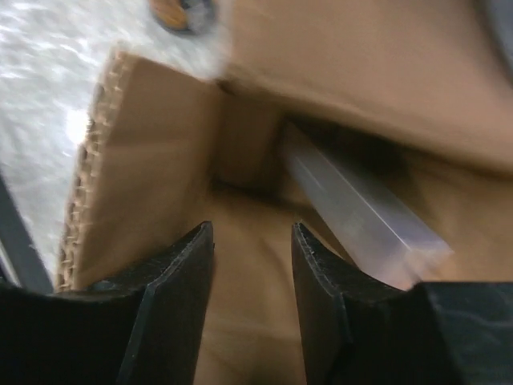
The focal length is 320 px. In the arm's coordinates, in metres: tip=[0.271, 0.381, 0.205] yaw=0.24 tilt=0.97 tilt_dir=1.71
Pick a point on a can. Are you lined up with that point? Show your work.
Can: at (193, 16)
Spot straight below the gripper: (233, 222)
Error right in the image ≈ -0.044 m
Error up in the image ≈ 0.203 m
Image right, in the arm's axes = (cos(yaw), sin(yaw)) = (cos(0.24), sin(0.24)) = (0.971, 0.238)
Image up, in the arm's axes = (-sin(yaw), cos(yaw)) = (-0.238, 0.971)
Move = error right * image right + error up * image up = -0.044 * (0.971, 0.238) + 0.203 * (-0.238, 0.971) = (-0.091, 0.187) m
Target = tip + move = (0.271, 0.381) + (-0.091, 0.187) = (0.180, 0.568) m
Distance to move = sqrt((-0.091)^2 + 0.187^2) = 0.208 m
Lined up (within 0.02 m)? 0.208 >= 0.02, so no
